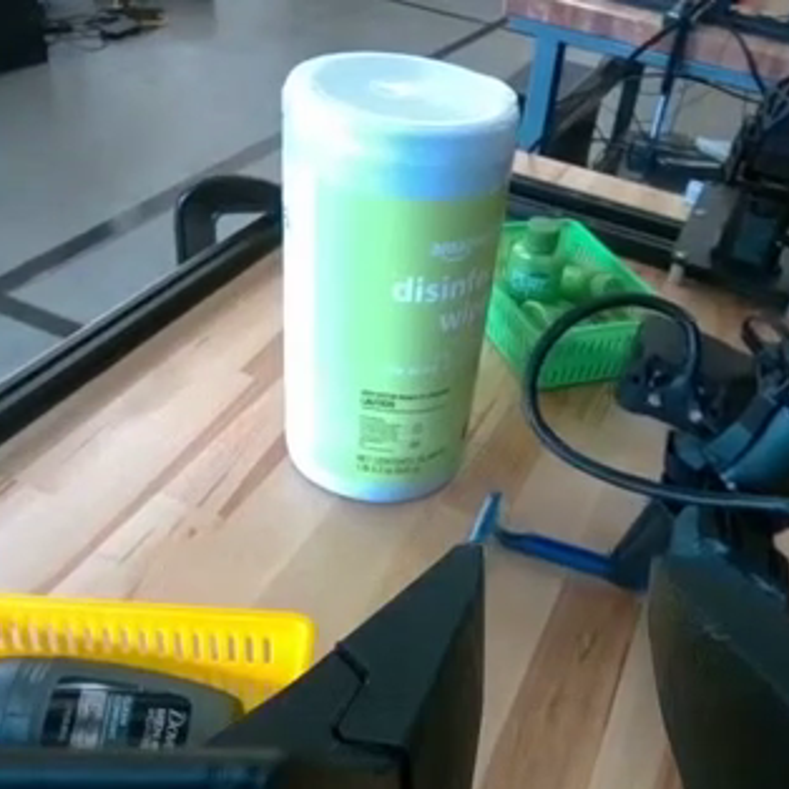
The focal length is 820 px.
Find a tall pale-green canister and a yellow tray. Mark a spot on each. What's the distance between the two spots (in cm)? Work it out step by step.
Tall pale-green canister: pixel (398, 121), depth ≈ 33.1 cm
Yellow tray: pixel (229, 649), depth ≈ 33.1 cm
Offset in the image plane ≈ 22.6 cm
Depth offset = 33.1 − 33.1 = 0.0 cm
Straight-line distance = √(offset in the image plane² + depth offset²) = √(22.6² + 0.0²) = 22.6 cm
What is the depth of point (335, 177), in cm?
34.4
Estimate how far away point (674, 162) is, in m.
2.660
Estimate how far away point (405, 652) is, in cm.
7.5
